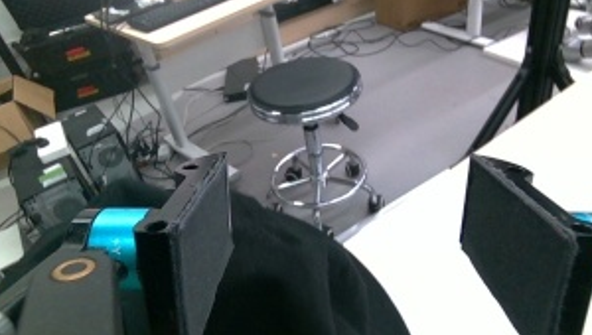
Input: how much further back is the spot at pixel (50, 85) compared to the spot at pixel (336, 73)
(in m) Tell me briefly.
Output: Roughly 1.13 m.
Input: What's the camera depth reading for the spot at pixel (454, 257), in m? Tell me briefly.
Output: Depth: 0.45 m.
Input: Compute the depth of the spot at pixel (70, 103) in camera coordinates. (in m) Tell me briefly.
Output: It's about 2.40 m away.
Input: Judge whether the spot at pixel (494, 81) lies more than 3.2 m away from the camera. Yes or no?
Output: no
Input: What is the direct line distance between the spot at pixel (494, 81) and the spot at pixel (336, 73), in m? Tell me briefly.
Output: roughly 1.10 m
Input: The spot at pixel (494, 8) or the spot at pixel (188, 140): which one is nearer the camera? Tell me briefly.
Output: Going with the spot at pixel (188, 140).
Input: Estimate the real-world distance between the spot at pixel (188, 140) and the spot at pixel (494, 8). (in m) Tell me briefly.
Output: Approximately 2.03 m.
